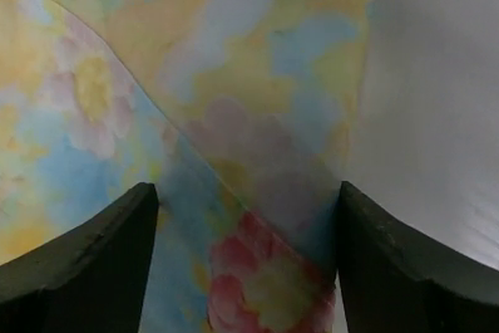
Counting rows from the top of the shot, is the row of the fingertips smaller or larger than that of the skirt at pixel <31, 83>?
The row number is larger for the fingertips.
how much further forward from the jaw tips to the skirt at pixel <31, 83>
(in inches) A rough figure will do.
2 in or so.
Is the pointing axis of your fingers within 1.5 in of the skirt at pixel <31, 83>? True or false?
False.
